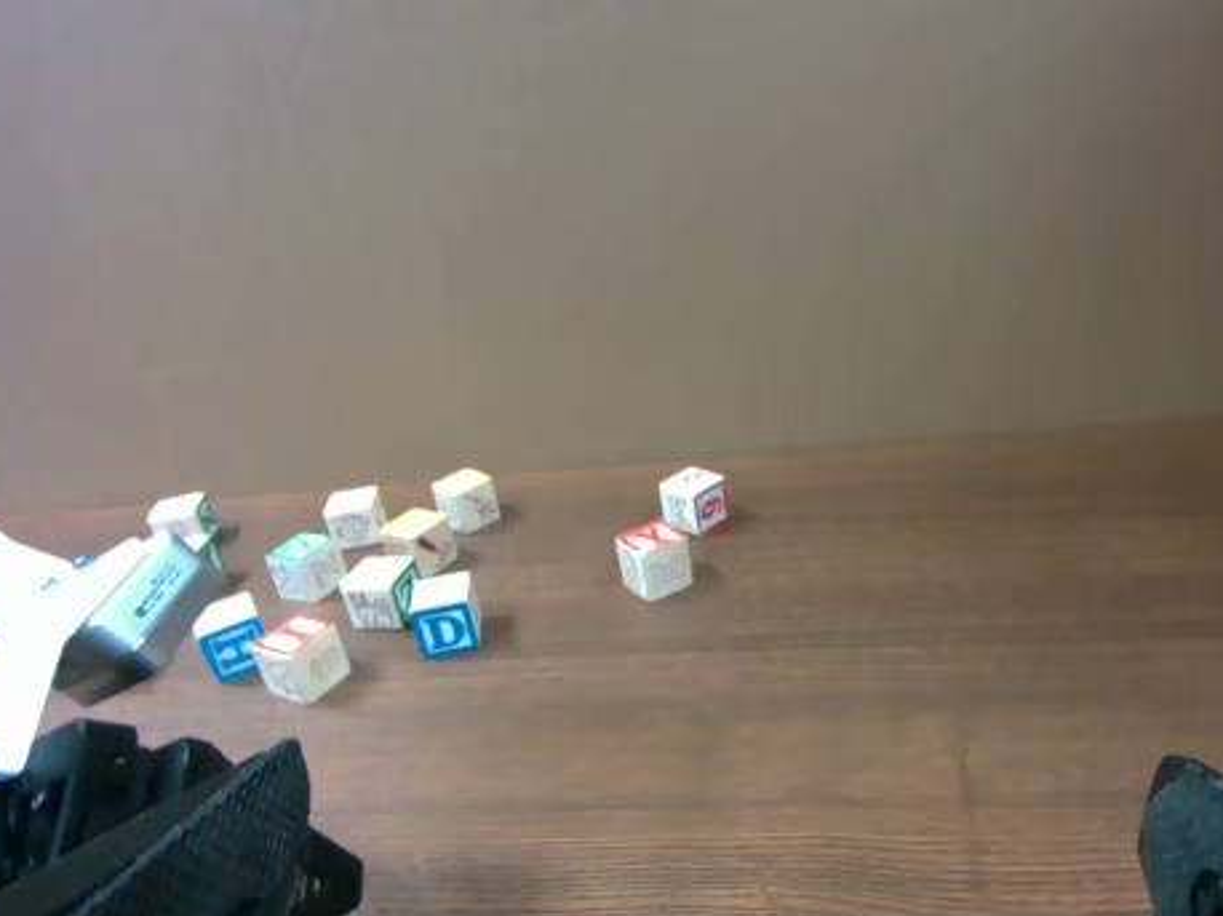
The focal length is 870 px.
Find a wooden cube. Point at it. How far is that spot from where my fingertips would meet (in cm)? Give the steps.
Where the fingertips would meet: pixel (724, 796), depth ≈ 9.5 cm
Wooden cube: pixel (297, 652), depth ≈ 41.4 cm
Ahead = object depth - fingertip depth = 41.4 - 9.5 = 31.9 cm
Right of the fingertips ≈ -20.5 cm
Down from the fingertips ≈ 4.9 cm
Total distance = √(ahead² + right² + down²) = √(31.9² + (-20.5)² + 4.9²) = 38.2 cm
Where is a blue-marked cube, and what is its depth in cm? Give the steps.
Location: (447, 602)
Edge pixels: (437, 575), (454, 656)
Size in pixels = √((454 - 437)² + (656 - 575)²) = 83 px
True size ≈ 4.3 cm
Depth = focal length × true size / size in pixels = 870 × 4.3 / 83 = 45.1 cm
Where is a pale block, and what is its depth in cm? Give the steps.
Location: (303, 562)
Edge pixels: (295, 538), (320, 600)
Size in pixels = √((320 - 295)² + (600 - 538)²) = 67 px
True size ≈ 3.9 cm
Depth = focal length × true size / size in pixels = 870 × 3.9 / 67 = 50.6 cm
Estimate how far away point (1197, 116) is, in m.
0.526
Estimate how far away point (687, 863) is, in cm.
31.2
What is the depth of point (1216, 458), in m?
0.547
